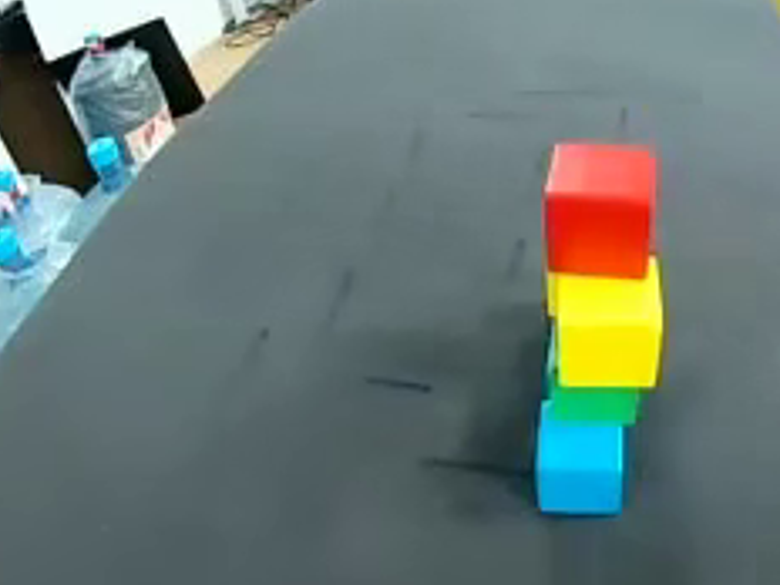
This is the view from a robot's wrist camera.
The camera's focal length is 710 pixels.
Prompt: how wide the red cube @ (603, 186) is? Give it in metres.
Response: Around 0.031 metres across.

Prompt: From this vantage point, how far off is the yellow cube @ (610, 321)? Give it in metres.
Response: I'd say 0.202 metres.

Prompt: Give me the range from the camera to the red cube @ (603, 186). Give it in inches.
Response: Estimated at 7.6 inches.

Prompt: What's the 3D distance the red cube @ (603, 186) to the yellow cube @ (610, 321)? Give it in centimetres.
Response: Estimated: 3.9 centimetres.

